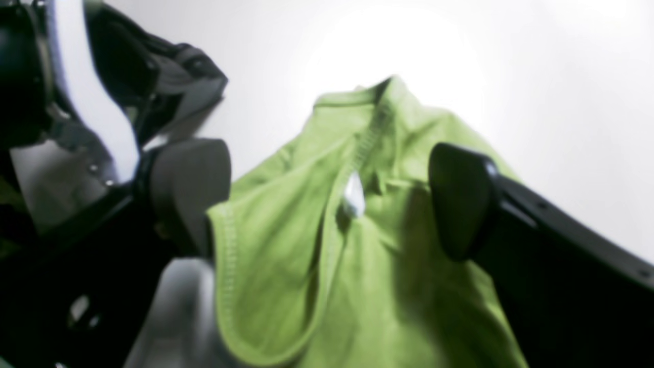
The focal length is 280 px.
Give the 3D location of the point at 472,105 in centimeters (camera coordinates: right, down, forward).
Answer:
(10.3, -5.6, 19.8)

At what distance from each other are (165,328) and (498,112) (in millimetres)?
251

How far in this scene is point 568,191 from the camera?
0.180 meters

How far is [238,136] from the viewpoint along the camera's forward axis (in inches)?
7.40

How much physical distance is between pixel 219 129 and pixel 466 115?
171 millimetres

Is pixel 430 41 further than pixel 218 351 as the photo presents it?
Yes

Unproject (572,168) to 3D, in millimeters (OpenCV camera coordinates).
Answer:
(163, -10, 185)

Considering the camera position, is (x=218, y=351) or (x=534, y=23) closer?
(x=218, y=351)

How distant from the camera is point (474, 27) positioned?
22.0 centimetres

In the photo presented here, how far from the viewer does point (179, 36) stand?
211 millimetres

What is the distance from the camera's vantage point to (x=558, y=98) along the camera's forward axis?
20.1 centimetres

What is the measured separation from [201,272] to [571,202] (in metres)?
0.234

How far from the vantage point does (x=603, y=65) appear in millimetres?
211

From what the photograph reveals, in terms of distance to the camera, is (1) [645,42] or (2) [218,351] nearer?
(2) [218,351]

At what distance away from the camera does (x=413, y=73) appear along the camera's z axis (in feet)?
0.671

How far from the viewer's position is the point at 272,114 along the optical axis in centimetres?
19.3

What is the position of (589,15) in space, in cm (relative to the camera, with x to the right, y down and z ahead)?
(21.6, -13.9, 22.6)

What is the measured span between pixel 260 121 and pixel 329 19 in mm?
100

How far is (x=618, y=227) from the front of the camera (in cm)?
17.4

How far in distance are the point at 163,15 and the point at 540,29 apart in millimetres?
298

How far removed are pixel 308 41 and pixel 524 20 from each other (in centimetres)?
17.5
